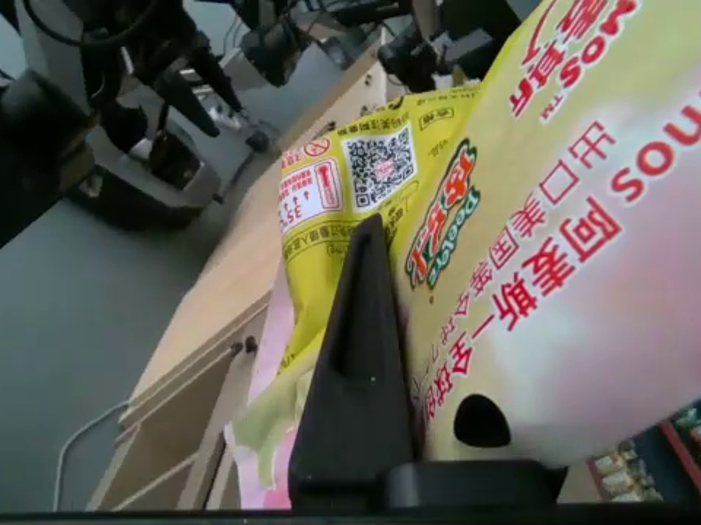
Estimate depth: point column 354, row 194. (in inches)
5.3 in.
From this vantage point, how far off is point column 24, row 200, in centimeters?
Somewhere near 49.3 cm.
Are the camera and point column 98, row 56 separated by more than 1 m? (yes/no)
No
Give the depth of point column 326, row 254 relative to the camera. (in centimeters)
Approximately 13.2 cm.
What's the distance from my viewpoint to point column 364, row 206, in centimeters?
Maybe 13.3 cm.
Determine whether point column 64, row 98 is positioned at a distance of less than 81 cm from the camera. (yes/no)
Yes
